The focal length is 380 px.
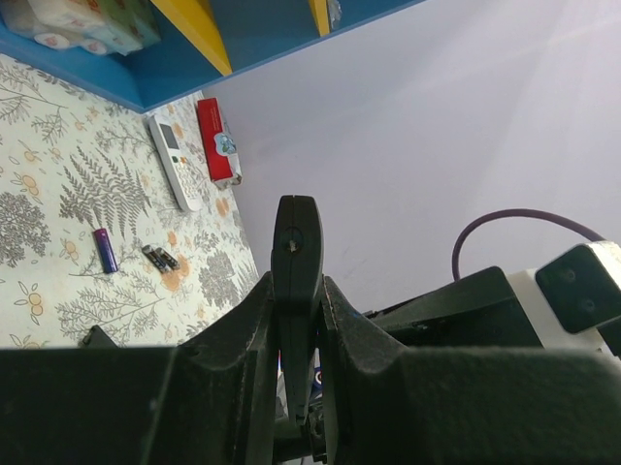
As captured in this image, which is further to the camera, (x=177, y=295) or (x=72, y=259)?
(x=177, y=295)

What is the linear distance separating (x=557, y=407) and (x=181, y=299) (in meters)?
0.48

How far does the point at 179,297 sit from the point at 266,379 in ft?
1.37

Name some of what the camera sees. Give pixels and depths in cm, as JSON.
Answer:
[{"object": "white remote", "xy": [175, 163], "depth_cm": 53.4}]

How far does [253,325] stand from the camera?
91 millimetres

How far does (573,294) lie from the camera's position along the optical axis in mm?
210

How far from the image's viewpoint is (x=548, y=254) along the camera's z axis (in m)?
0.77

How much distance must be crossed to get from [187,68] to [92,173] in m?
0.21

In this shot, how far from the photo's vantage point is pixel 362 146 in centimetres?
84.7

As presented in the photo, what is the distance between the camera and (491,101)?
79.6 cm

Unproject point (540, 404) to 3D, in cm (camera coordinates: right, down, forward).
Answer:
(2.0, 1.4, 3.1)

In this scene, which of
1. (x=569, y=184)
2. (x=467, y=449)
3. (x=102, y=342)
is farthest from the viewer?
(x=569, y=184)

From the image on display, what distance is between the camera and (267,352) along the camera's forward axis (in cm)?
8.3

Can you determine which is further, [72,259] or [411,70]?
[411,70]

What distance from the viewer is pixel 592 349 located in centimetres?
20.8

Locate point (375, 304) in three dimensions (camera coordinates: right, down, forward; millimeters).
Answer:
(160, 151, 836)

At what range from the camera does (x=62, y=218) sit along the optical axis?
31.8 cm

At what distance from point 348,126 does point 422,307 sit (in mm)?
706
